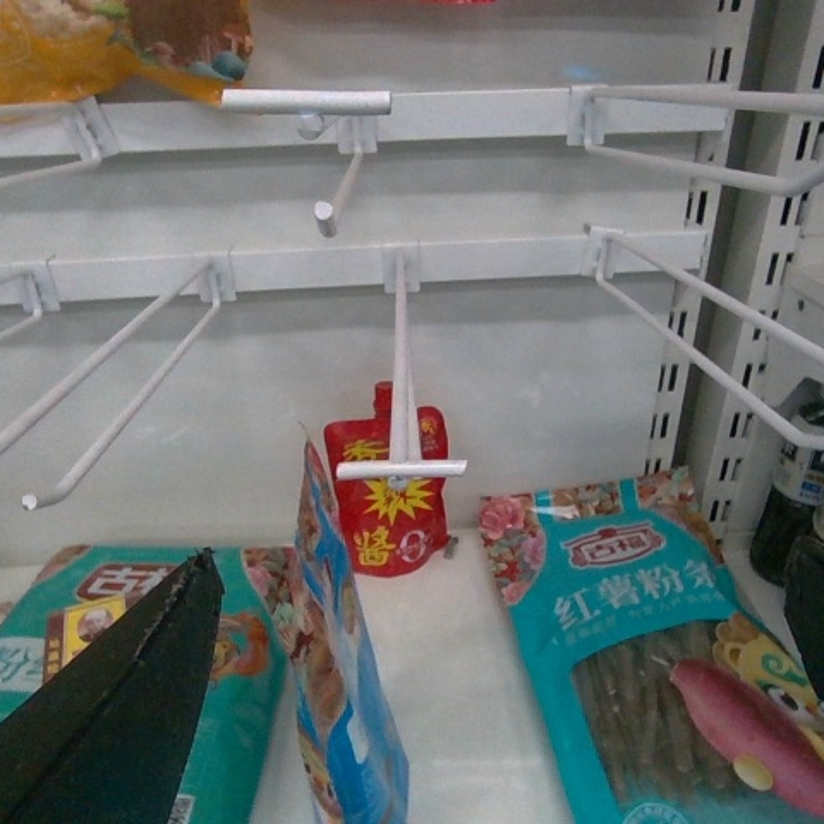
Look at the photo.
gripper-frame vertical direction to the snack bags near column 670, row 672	down
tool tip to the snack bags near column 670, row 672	40cm
